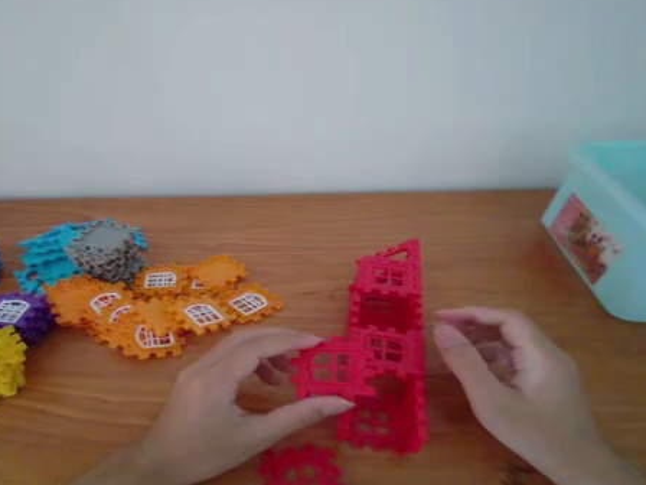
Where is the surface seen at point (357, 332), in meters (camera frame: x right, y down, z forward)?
(0.024, 0.091, 0.352)

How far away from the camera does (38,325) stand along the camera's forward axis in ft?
1.156

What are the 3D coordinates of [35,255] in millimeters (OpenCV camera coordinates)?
(-321, 19, 450)

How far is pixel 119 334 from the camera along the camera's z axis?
1.201 feet

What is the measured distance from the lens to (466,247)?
1.785ft

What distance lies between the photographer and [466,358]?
305 millimetres

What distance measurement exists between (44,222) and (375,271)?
424 millimetres

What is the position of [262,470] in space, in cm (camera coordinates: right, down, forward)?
(-4.1, 20.4, 29.4)

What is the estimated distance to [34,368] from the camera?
34.1 cm

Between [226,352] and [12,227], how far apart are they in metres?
0.432

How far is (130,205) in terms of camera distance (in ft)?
1.888

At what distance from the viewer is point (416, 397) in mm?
312

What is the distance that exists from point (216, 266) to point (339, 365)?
0.743ft

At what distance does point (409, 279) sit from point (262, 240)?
186 mm

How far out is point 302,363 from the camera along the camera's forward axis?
0.961ft

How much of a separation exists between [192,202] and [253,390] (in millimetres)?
373

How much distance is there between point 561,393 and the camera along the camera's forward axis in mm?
295
